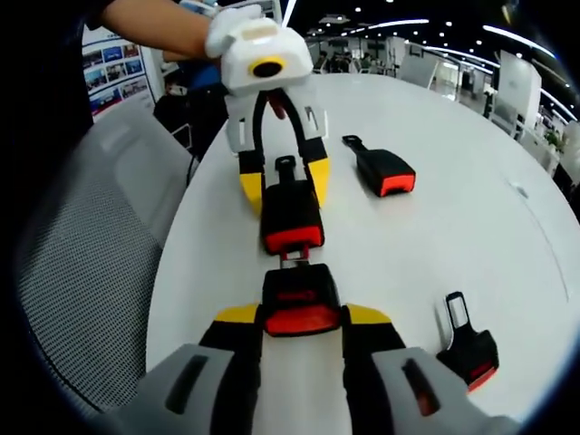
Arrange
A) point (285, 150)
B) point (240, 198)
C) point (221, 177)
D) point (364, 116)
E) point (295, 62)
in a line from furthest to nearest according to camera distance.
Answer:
point (364, 116) > point (285, 150) > point (221, 177) > point (240, 198) > point (295, 62)

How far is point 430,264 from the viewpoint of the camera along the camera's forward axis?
0.137 m

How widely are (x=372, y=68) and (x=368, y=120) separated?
18.506ft

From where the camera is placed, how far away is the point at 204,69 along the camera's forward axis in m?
0.704

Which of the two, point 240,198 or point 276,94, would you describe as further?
point 240,198

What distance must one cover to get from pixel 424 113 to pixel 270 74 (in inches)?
21.32

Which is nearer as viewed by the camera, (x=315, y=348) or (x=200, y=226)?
(x=315, y=348)

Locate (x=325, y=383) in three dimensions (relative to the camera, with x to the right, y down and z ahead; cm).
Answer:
(1.9, 10.8, 9.1)

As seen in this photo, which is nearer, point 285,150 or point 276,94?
point 276,94

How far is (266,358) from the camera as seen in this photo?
0.107 meters

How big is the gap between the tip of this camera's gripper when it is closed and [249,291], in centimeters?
4.7

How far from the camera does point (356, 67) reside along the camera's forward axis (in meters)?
3.869

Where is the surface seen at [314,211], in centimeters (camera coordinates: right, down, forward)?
(1.4, -0.8, 15.9)

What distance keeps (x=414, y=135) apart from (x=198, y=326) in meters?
0.445

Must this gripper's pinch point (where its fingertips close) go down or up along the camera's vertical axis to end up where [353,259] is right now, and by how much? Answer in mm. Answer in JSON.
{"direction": "up", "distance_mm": 30}

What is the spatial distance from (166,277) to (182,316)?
0.168 feet

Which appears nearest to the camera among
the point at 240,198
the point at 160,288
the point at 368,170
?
the point at 160,288

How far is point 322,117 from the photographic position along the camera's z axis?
164 millimetres

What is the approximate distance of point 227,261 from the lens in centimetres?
16.6

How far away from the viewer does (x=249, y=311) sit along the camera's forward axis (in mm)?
97

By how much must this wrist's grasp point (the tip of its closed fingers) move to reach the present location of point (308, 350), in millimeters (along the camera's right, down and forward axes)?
(3, 27, -16)

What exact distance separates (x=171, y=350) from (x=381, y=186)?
0.254 m

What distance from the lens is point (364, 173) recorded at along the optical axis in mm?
214

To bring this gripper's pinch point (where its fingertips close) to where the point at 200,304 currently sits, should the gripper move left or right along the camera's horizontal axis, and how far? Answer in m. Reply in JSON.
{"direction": "left", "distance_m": 0.087}

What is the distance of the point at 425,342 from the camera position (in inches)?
3.78

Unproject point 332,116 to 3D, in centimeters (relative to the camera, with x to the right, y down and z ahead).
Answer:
(8.0, -24.3, 39.0)

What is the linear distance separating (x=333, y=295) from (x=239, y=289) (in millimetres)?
79
